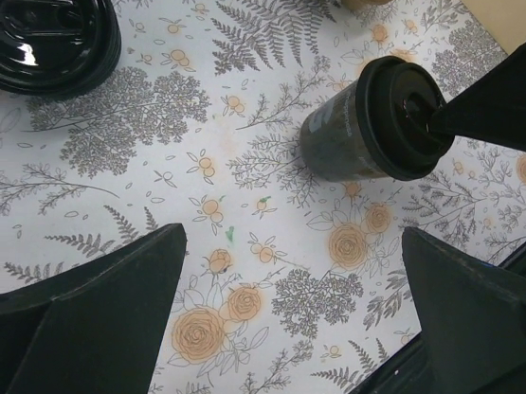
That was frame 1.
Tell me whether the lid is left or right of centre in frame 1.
Right
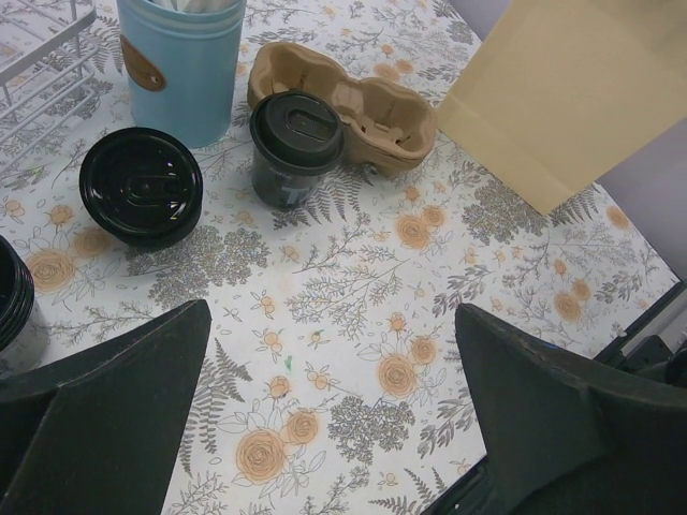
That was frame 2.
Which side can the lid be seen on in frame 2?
Left
